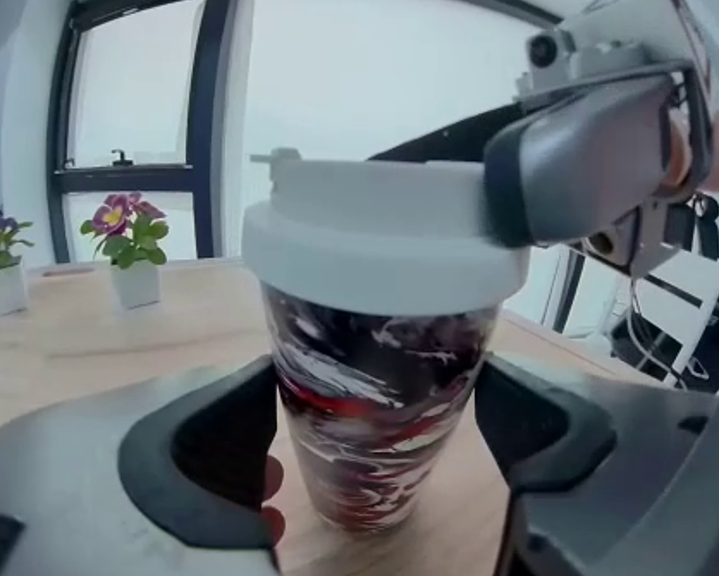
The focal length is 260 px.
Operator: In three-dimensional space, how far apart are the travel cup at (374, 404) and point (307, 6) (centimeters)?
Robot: approx. 123.0cm
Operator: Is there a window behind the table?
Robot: Yes, there are large windows with dark frames behind the table.
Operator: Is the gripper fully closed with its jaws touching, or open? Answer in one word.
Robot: Open
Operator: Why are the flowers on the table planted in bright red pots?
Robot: The flowers are actually in white pots, not red ones.
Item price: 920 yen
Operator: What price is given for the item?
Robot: The price given is 920 yen.
